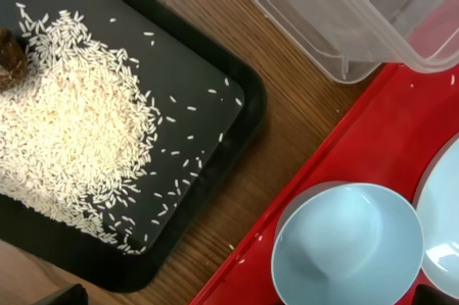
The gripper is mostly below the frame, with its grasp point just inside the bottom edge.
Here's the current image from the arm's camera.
Operator: What two moves in the plane at right angles to the fingers would put the TCP in line with the black tray located at (186, 62)?
Options: left: 47 millimeters / down: 46 millimeters | right: 47 millimeters / down: 46 millimeters | right: 47 millimeters / up: 46 millimeters | left: 47 millimeters / up: 46 millimeters
Robot: left: 47 millimeters / up: 46 millimeters
Operator: How far must the end effector move forward until its tips are level with the black tray located at (186, 62)?
Options: 28 millimeters | 98 millimeters | 182 millimeters | 52 millimeters
Robot: 182 millimeters
Operator: Moving forward 400 millimeters along where it's aimed, does the hand stay short of the light-blue bowl located at (348, 254)?
Options: No | Yes
Robot: No
Operator: Relative to the gripper, how far over to the left or right is the light-blue bowl located at (348, 254)?
Options: left: 87 millimeters | right: 87 millimeters
Robot: right: 87 millimeters
